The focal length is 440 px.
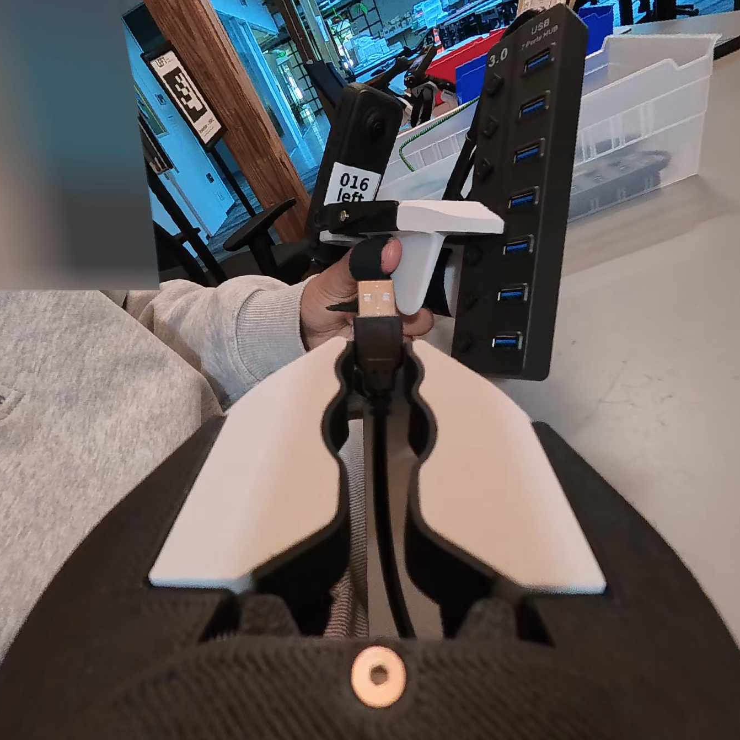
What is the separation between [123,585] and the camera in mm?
64

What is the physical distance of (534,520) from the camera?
7.3 centimetres

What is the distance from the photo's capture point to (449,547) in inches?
2.71

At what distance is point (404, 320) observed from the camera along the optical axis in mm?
281

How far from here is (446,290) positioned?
0.278 meters

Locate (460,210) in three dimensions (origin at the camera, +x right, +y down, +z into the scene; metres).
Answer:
(0.045, -0.077, 0.215)

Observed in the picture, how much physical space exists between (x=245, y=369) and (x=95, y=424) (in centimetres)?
10.7

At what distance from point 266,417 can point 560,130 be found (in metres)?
0.189

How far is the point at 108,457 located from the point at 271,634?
248 mm

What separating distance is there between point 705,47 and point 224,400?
46.5cm

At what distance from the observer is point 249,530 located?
72mm

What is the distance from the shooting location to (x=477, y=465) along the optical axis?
3.32 inches

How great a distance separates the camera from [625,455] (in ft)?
0.699

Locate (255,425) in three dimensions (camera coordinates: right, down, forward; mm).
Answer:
(-24, 12, 94)

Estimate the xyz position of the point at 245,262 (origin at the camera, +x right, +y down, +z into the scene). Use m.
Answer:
(-0.394, -0.342, 1.431)

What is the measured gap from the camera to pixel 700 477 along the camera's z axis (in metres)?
0.190

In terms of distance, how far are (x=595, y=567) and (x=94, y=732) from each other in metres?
0.066
